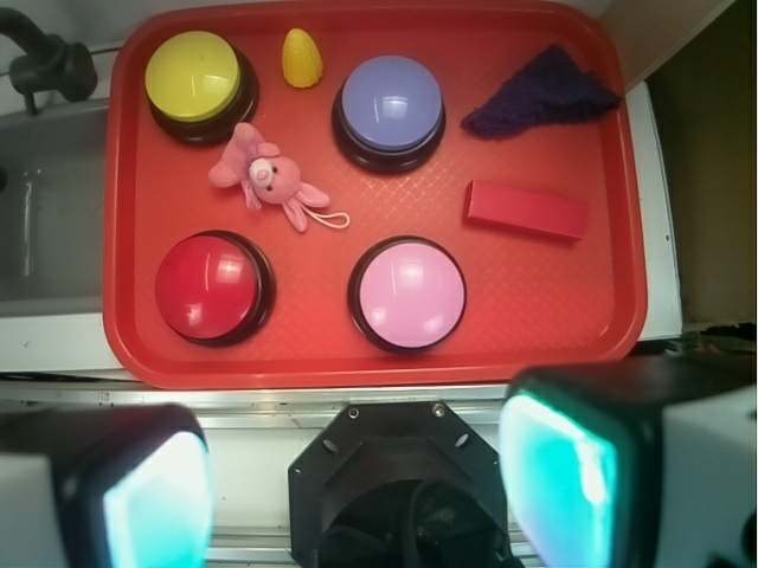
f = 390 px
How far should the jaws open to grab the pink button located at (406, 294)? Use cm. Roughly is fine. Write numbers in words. eight centimetres
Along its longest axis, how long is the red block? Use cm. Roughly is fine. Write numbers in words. ten centimetres
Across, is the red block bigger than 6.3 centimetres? no
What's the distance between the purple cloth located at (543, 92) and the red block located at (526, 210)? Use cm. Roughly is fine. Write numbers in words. ten centimetres
